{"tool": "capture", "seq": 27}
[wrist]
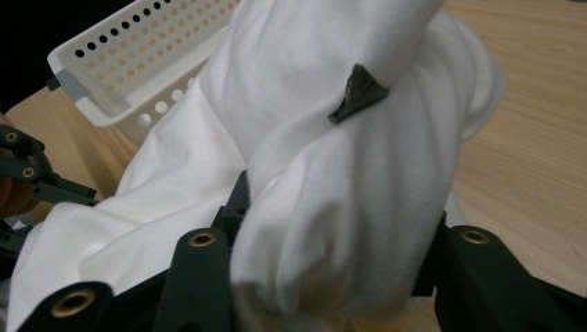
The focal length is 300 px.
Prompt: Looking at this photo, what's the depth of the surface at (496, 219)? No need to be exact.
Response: 0.18 m

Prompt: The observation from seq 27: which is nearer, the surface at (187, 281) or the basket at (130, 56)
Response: The surface at (187, 281)

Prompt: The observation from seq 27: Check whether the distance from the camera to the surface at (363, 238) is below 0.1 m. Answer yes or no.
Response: Yes

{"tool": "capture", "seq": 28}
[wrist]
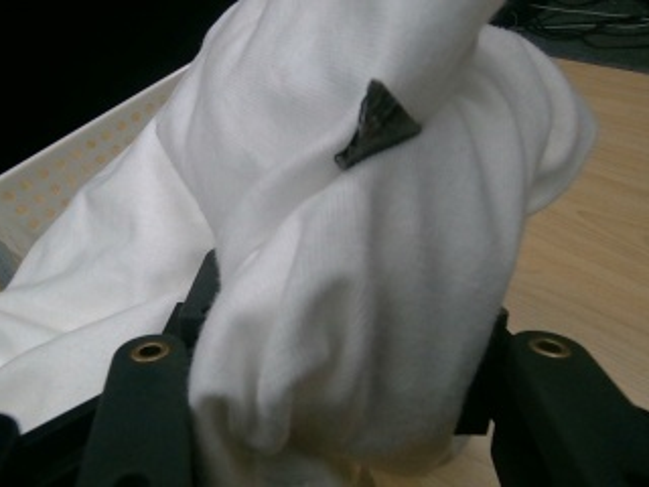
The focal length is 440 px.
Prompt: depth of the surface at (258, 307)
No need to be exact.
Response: 0.06 m

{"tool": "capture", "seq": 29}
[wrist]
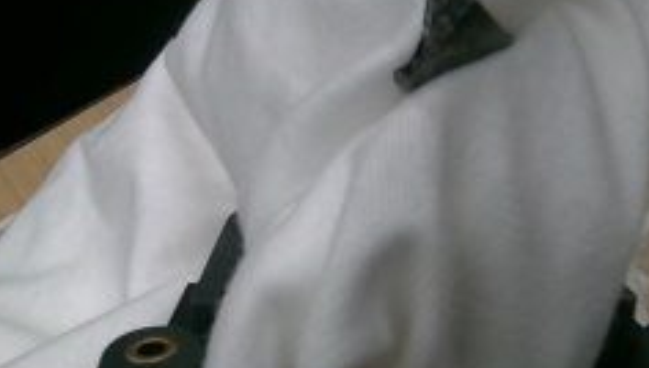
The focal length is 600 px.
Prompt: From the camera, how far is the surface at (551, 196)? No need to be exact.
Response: 0.06 m

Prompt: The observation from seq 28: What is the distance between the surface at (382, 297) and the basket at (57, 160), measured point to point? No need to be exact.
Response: 0.36 m

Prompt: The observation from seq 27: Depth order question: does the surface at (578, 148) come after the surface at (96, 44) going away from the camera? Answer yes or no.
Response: No

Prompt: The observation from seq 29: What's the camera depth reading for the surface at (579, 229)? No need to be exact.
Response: 0.06 m

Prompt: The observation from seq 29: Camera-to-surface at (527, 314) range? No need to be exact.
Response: 0.06 m

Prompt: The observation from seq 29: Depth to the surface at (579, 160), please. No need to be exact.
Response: 0.06 m

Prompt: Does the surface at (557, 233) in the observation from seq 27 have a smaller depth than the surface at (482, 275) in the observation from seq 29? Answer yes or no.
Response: No

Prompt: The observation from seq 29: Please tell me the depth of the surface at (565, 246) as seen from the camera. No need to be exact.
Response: 0.06 m

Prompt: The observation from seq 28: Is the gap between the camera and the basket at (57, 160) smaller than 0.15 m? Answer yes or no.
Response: No

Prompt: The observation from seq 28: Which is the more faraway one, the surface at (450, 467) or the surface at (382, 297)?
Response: The surface at (450, 467)

